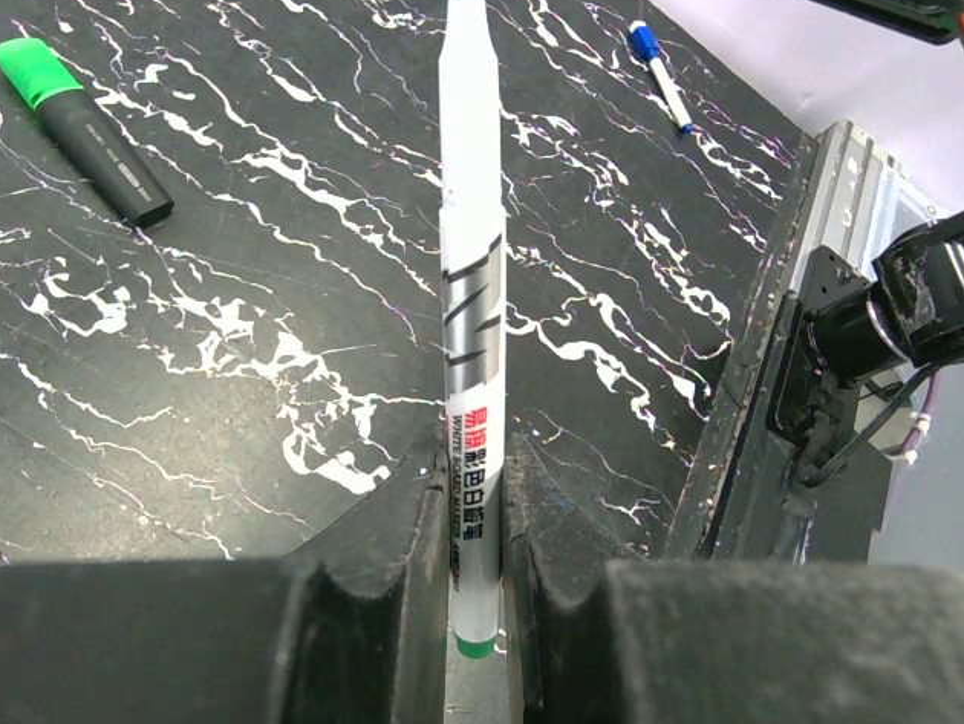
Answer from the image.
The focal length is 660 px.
Operator: Would the blue-capped pen at [657, 74] be cut away before the middle if you cropped the photo bit by bit from its left side?
Robot: No
Operator: Seen from the camera, does reaching the white-grey pen at [473, 296] from its left put the hand between the blue-capped pen at [657, 74] and the white-grey pen at [473, 296]?
Robot: No
